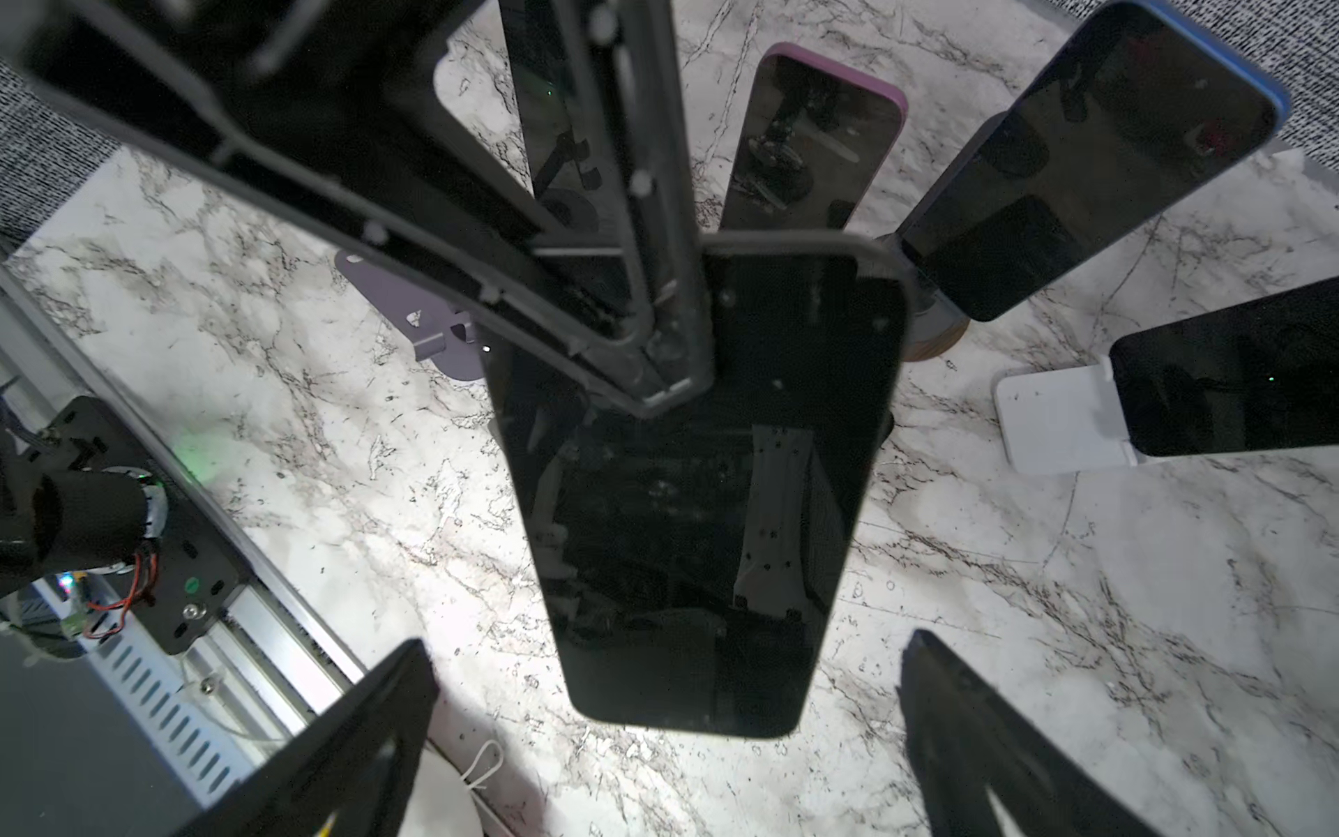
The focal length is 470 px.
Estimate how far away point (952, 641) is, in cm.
31.0
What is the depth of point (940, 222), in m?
0.265
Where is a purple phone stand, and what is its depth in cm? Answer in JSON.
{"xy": [439, 329], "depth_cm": 31.4}
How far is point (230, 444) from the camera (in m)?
0.360
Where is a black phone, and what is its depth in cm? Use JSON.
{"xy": [690, 513], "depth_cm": 9.9}
